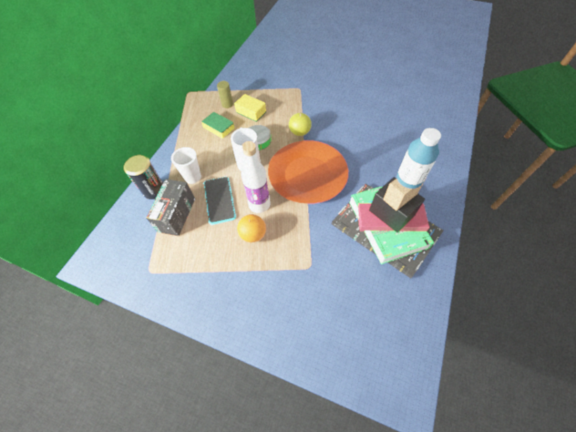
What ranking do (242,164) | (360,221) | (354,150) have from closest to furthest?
(360,221)
(242,164)
(354,150)

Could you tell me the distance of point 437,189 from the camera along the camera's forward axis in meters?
0.899

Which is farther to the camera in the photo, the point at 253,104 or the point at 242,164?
the point at 253,104

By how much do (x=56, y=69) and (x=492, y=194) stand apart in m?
1.906

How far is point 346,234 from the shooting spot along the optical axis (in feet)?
2.722

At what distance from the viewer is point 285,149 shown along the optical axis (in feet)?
3.168

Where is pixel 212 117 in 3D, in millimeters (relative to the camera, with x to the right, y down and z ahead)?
(-248, -326, 1036)

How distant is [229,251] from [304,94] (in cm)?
64.7

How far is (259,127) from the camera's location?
3.267 ft

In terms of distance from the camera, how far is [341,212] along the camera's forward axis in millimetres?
850

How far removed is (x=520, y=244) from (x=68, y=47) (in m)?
1.940

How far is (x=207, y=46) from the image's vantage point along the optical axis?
154.6cm

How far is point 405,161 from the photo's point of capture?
0.617 m

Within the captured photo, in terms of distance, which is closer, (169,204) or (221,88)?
(169,204)

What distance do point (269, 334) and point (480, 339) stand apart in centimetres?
102.8

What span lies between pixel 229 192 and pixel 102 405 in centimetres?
99.3

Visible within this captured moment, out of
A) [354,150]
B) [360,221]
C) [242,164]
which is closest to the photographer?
[360,221]

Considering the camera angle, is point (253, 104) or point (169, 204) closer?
point (169, 204)

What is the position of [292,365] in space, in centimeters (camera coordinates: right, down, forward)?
(0.9, 32.0, 67.4)

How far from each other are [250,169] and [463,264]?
1.187 metres

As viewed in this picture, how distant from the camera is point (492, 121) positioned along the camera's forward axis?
74.98 inches

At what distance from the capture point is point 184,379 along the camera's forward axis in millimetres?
1228

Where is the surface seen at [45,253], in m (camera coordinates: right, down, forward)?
(-0.823, 0.128, 1.064)
